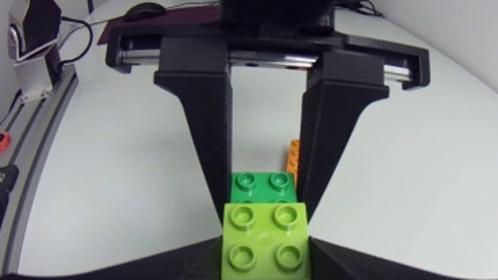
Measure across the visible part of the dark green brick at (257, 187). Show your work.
Real size ≈ 2.8 cm
Edges: (232, 187), (292, 187)
Apparent size = 292 - 232 = 60 px
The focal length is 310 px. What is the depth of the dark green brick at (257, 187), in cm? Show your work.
Depth = focal length * real size / apparent size = 310 * 2.8 / 60 = 14.5 cm
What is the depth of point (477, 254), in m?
0.253
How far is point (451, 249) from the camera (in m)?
0.258
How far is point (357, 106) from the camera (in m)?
0.127
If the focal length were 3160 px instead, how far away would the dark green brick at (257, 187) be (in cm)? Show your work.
Depth = focal length * real size / apparent size = 3160 * 2.8 / 60 = 147.5 cm
